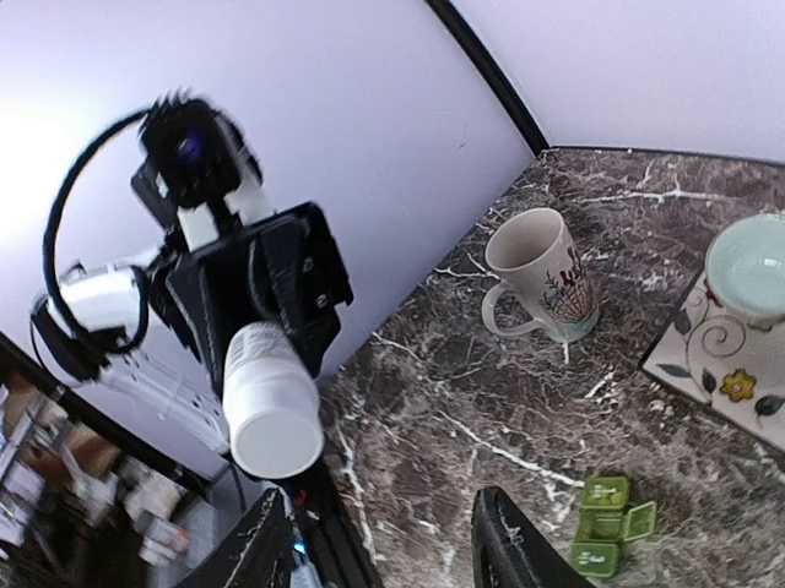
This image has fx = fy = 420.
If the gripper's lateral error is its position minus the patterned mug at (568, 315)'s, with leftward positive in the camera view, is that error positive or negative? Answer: positive
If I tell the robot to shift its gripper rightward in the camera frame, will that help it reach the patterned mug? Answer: yes
